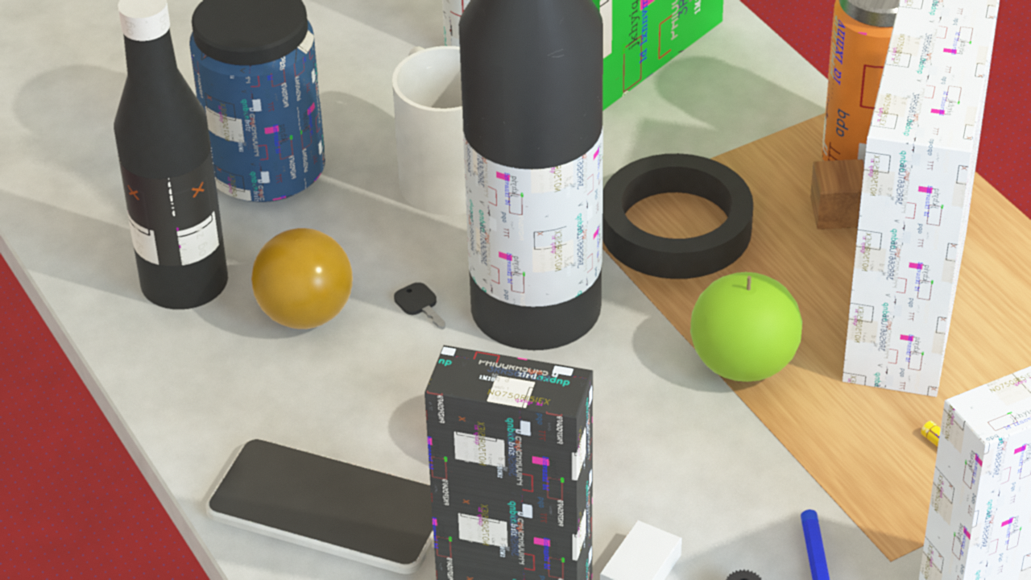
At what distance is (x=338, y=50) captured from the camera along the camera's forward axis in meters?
1.836

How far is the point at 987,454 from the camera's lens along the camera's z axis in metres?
1.275

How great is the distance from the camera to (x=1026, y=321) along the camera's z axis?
160.2 cm

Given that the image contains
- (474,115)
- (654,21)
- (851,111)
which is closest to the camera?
(474,115)

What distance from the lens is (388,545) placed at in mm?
1458

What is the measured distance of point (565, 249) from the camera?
1.537 meters

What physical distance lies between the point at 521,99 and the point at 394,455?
24.4 centimetres

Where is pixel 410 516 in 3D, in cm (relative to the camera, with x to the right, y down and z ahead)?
(-6.4, 13.8, 147.5)

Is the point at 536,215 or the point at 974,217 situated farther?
the point at 974,217

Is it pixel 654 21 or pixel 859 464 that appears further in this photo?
pixel 654 21

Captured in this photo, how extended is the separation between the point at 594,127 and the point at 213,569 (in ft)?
1.172

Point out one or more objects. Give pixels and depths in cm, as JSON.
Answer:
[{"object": "ball", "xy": [302, 278], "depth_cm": 156.5}, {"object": "box", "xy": [510, 467], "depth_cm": 134.1}]

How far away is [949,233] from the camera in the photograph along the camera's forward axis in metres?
1.458

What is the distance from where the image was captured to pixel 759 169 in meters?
1.722

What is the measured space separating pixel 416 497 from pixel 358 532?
4.5 centimetres

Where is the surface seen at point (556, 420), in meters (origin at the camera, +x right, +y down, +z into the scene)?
(0.022, 0.070, 1.305)

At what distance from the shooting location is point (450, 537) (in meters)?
1.394

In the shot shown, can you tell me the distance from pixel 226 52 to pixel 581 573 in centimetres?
45.1
